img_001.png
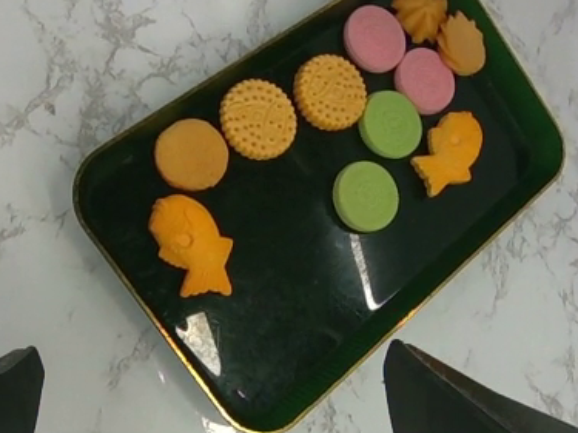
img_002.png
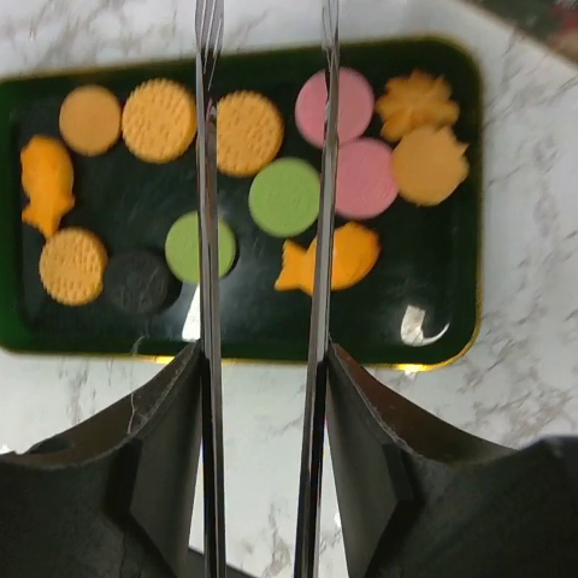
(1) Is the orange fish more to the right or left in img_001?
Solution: left
